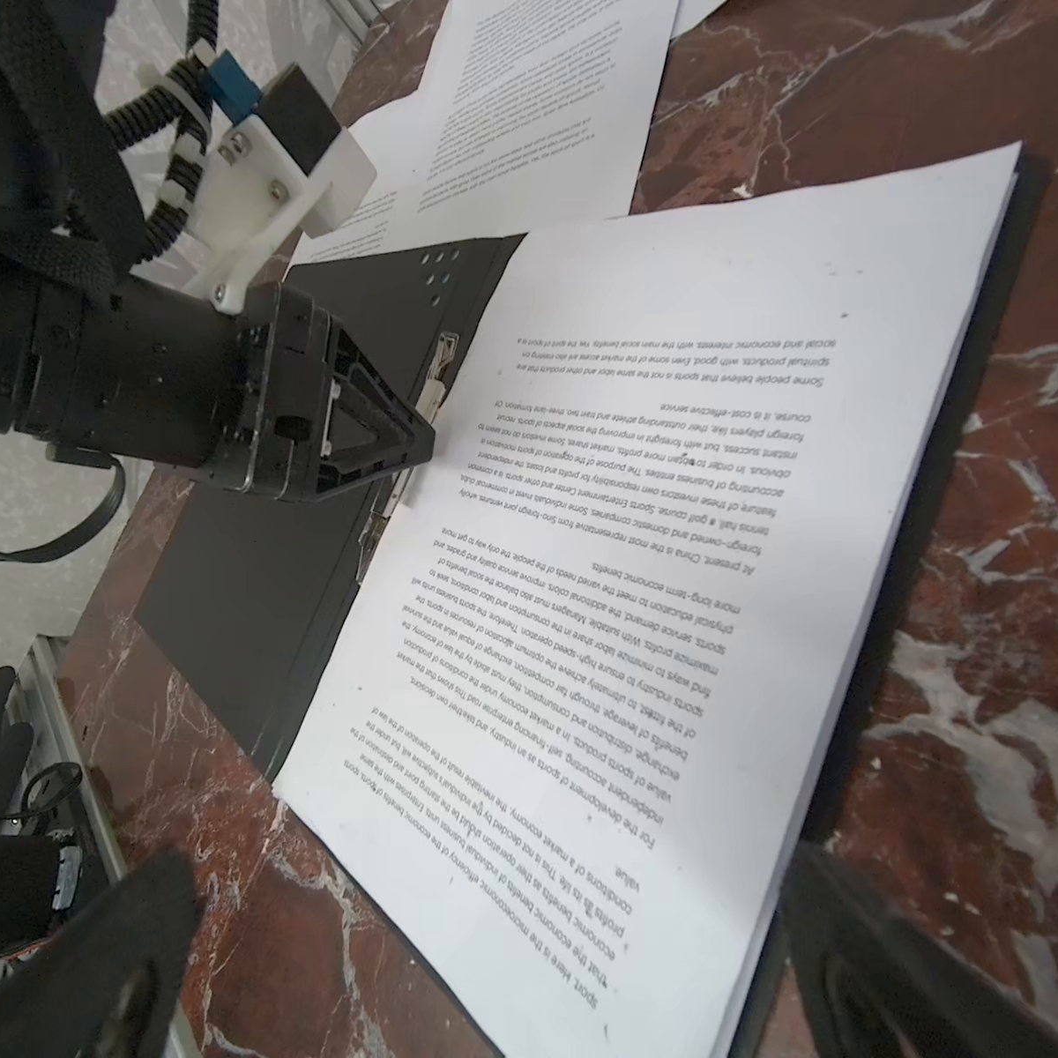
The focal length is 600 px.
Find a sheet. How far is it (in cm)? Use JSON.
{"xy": [553, 765], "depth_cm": 21.0}
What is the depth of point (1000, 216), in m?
0.180
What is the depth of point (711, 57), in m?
0.286
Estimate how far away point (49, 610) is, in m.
0.626
